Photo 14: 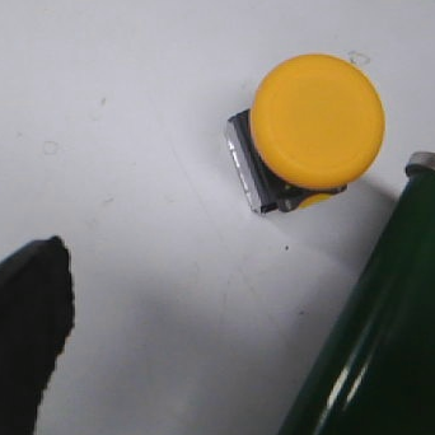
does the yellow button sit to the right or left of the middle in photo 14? right
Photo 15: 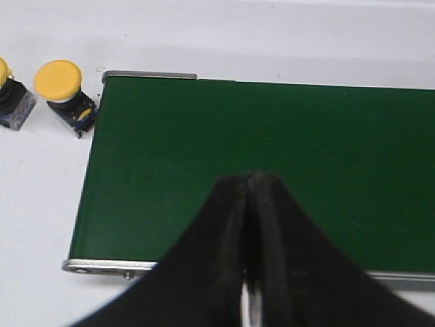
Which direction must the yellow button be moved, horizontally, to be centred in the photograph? right
